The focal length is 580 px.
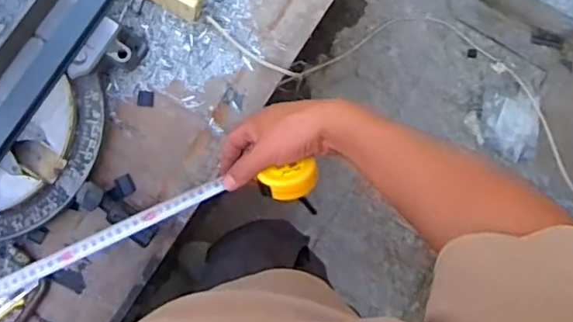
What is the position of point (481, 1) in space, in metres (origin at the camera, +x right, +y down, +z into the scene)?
(0.542, -0.452, 1.681)

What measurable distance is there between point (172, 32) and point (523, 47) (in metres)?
1.131

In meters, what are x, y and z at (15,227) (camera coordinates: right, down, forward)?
(-0.408, 0.101, 0.846)

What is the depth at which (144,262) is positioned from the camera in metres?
0.908

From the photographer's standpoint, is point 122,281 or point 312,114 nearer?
point 312,114

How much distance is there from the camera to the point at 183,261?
5.239ft

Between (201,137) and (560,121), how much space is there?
118.0 centimetres

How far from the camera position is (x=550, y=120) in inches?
67.15

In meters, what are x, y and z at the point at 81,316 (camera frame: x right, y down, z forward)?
(-0.319, 0.238, 0.900)

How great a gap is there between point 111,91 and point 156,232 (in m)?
0.235

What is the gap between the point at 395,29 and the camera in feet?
5.500

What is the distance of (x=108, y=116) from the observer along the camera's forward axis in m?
0.903

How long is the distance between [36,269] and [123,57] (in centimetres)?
36.8

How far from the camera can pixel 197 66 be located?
0.930 metres

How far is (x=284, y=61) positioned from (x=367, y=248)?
0.868m

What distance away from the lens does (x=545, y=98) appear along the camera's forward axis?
169.6 cm

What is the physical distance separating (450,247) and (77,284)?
0.635 metres

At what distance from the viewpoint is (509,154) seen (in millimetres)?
1708

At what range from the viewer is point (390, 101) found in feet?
5.426
